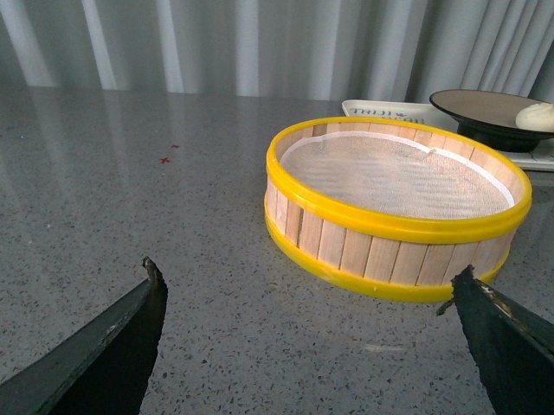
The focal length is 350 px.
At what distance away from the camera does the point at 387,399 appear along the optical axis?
18.2cm

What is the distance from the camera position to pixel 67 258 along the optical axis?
0.270 metres

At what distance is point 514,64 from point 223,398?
80.3 cm

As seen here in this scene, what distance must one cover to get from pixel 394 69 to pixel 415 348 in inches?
24.16

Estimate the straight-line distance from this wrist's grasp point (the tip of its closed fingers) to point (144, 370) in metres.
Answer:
0.048

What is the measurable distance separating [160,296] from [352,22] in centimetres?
69.8

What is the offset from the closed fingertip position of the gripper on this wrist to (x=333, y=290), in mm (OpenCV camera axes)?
(33, 35, 150)

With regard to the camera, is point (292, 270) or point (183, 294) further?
point (292, 270)

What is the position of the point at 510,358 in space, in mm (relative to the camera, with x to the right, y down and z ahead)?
(53, 33, 78)

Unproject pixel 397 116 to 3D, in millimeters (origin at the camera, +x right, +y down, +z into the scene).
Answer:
(235, -188, 669)

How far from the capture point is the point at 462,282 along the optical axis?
96 millimetres

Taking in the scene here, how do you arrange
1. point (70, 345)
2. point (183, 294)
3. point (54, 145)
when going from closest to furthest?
1. point (70, 345)
2. point (183, 294)
3. point (54, 145)

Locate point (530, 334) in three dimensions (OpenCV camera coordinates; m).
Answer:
(0.054, 0.026, 0.073)

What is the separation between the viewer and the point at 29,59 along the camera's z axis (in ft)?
2.223

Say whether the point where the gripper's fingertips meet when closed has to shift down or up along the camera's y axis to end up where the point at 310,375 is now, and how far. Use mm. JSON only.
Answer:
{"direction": "down", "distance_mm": 70}

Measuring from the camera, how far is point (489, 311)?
84 millimetres

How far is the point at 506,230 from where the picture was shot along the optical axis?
0.757 ft

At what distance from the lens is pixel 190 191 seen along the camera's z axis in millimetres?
370

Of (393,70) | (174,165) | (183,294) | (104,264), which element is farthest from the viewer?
(393,70)

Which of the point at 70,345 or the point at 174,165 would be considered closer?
the point at 70,345

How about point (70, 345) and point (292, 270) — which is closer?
point (70, 345)

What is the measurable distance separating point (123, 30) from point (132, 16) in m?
0.032

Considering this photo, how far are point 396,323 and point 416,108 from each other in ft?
1.907

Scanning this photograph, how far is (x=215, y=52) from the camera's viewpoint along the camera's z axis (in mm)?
700

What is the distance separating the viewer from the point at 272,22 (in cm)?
65.6

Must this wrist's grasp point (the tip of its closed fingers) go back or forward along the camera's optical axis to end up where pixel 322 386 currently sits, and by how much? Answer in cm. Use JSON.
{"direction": "forward", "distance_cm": 8.6}

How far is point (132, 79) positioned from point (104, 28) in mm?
105
